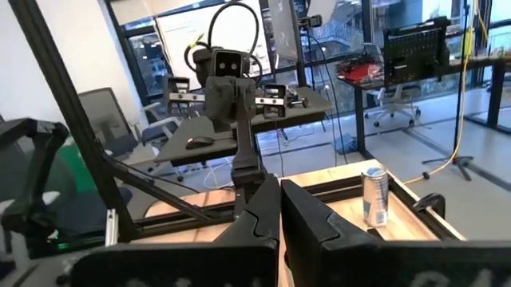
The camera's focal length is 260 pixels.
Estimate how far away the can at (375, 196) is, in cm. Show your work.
Actual span ≈ 5.1 cm
Edge pixels: (363, 197), (387, 196)
Span in the image = √((387 - 363)² + (197 - 196)²) = 24 px
Depth = focal length · actual span / span in the image = 260 · 5.1 / 24 = 55.2 cm
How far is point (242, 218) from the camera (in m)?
0.07
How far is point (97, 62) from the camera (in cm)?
316.9
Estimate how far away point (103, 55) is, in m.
3.22
